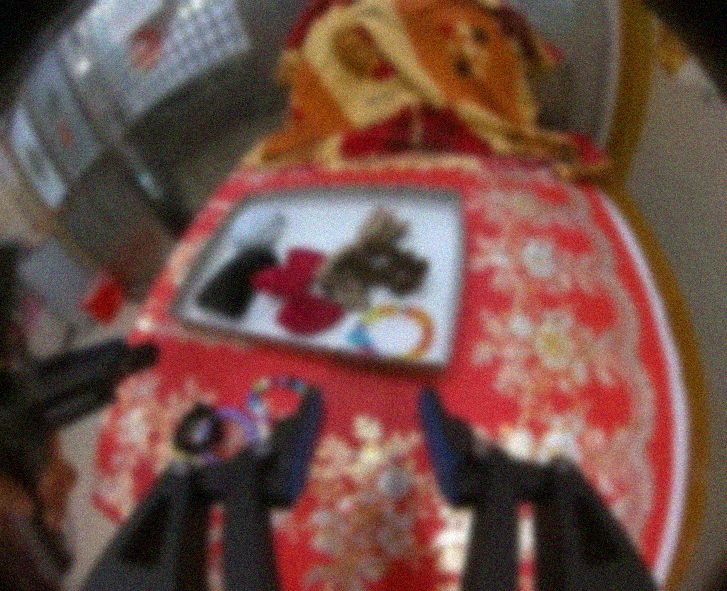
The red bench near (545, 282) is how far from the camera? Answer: 0.262 m.
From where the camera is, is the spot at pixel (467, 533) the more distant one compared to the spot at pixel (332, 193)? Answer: No.
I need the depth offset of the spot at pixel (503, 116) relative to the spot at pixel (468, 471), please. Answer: 0.314 m.
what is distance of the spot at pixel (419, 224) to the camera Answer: 0.327 m.
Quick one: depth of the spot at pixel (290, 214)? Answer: 0.383 m.
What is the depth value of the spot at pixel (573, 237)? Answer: 0.286 m.
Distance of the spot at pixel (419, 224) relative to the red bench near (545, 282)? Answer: 0.166 m.
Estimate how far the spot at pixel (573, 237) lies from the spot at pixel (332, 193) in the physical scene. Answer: 0.336 m.
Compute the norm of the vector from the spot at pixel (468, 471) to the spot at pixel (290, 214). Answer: 0.400 m.
